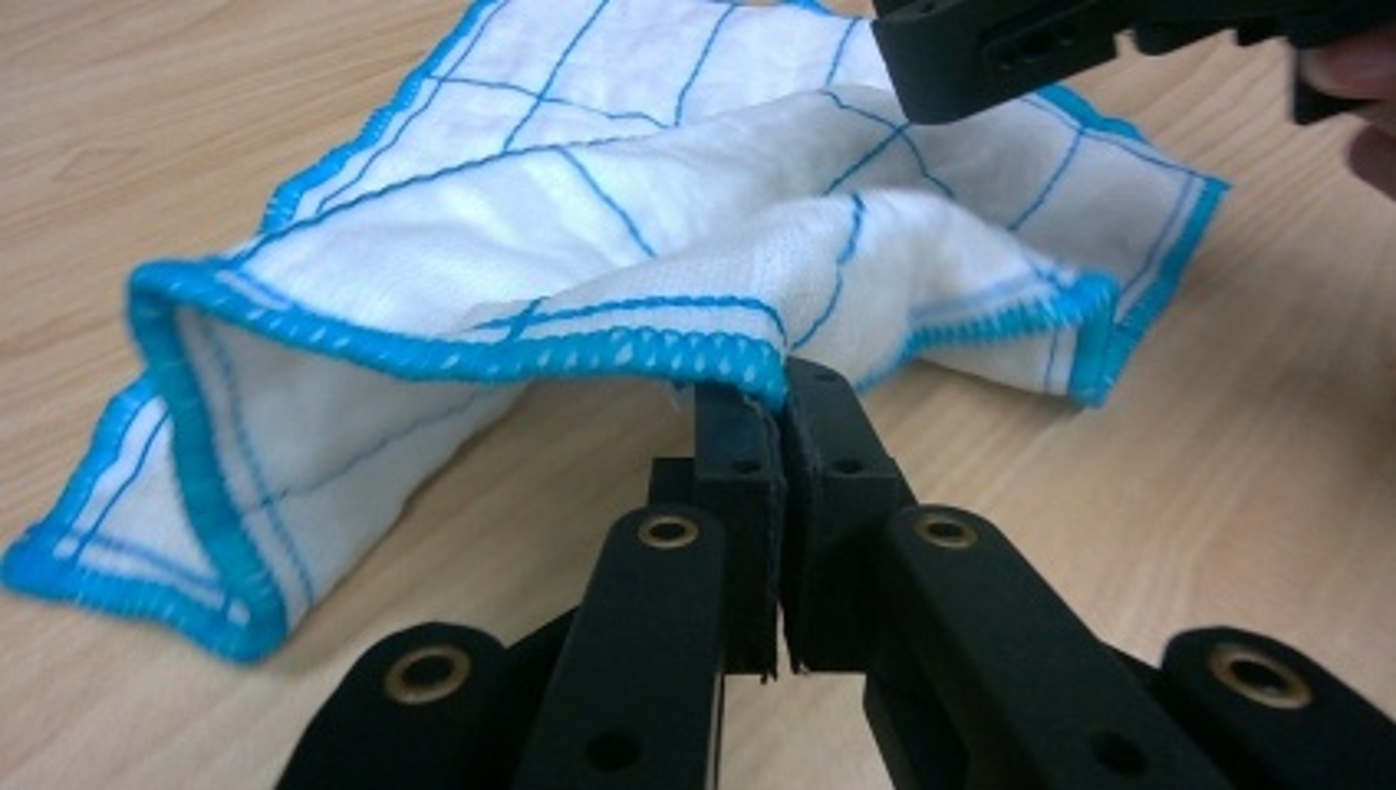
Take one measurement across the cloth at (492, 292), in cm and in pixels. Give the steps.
Physical size ≈ 29.7 cm
Opposite edges: (105, 410), (1091, 110)
Size in pixels = √((1091 − 105)² + (410 − 110)²) = 1031 px
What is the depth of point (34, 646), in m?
0.130
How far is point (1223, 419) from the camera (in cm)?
18.7
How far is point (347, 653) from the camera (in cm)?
13.5
